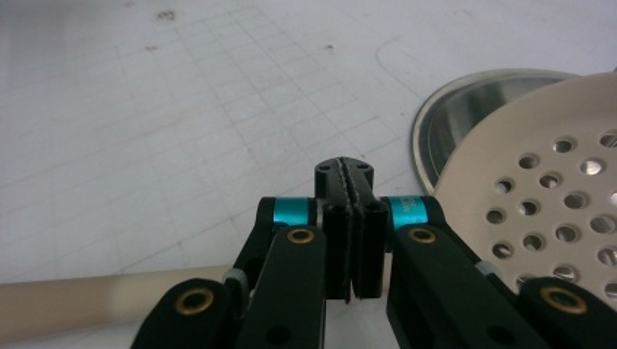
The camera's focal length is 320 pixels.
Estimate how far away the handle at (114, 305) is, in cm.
11.3
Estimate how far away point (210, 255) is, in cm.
12.8
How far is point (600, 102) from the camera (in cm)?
11.1
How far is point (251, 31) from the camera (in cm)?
24.9
